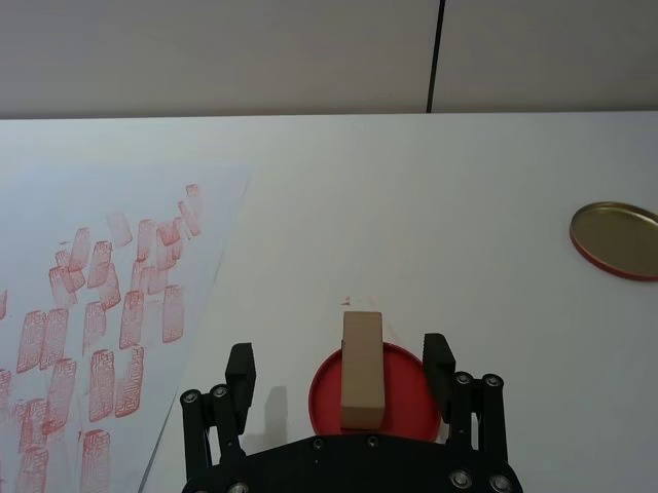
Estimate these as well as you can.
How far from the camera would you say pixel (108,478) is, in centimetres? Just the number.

19.3

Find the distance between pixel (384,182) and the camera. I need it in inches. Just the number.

12.3

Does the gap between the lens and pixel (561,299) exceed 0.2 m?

Yes.

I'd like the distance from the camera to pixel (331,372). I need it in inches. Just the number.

8.4

